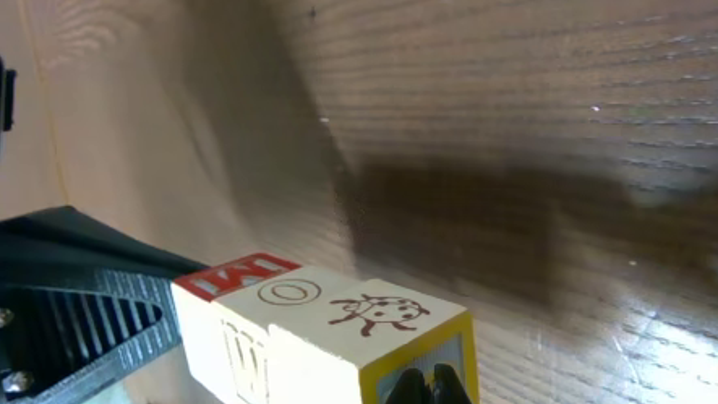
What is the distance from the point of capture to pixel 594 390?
11.0 cm

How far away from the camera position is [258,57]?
21.8cm

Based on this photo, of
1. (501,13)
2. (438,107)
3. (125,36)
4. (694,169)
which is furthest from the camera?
(125,36)

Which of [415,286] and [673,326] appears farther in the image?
[415,286]

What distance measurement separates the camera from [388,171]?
0.159m

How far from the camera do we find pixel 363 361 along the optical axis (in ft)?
0.295

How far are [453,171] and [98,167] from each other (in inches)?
21.14

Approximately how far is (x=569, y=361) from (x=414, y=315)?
0.041 m

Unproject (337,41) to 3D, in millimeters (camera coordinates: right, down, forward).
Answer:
(-6, -51, 169)

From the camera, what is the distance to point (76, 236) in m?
0.185

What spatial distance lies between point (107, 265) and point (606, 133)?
0.146m

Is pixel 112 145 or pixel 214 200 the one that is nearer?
pixel 214 200

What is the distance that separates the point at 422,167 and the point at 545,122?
44 millimetres

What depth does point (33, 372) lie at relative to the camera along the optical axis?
17.3 cm

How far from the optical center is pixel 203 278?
0.149 metres

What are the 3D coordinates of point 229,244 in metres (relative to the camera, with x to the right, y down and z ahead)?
(-0.068, 0.023, 0.289)

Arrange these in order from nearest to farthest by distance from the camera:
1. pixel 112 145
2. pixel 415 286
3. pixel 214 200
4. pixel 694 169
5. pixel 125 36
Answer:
1. pixel 694 169
2. pixel 415 286
3. pixel 214 200
4. pixel 125 36
5. pixel 112 145

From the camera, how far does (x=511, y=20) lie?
112 mm

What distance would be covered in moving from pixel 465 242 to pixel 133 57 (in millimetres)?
320

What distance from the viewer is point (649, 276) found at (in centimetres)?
9.5

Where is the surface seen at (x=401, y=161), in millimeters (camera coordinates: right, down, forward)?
(13, -12, 153)

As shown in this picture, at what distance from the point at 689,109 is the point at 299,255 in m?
0.164

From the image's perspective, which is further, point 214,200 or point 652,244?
point 214,200
